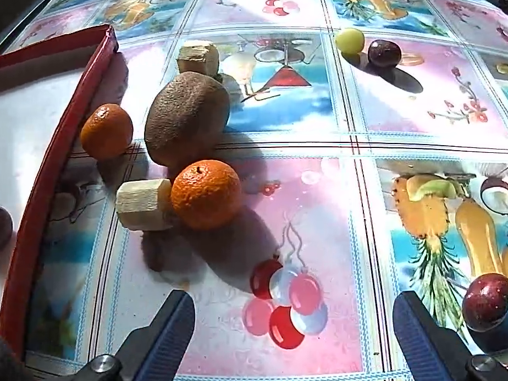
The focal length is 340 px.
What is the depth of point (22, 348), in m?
0.125
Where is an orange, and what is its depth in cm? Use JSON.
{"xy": [207, 192], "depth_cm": 15.1}
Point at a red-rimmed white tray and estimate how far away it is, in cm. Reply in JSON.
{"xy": [9, 160], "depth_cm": 19.3}
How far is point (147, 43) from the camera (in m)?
0.272
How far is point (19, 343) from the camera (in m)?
0.121
